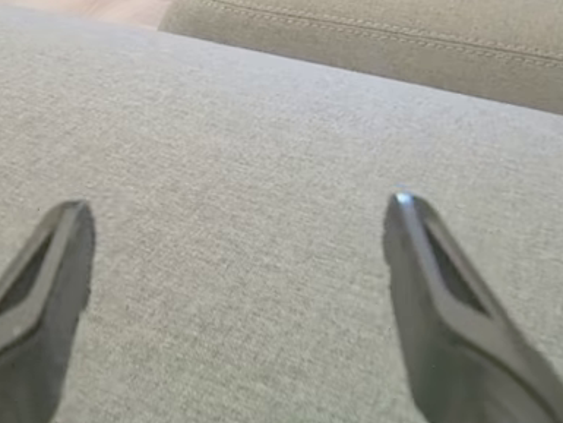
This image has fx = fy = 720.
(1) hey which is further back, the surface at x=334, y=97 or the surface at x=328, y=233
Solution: the surface at x=334, y=97
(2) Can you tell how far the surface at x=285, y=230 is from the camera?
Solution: Depth: 230 millimetres.
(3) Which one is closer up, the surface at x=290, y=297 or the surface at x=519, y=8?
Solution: The surface at x=290, y=297 is nearer the lens.
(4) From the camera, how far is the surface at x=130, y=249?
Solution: Around 219 millimetres.
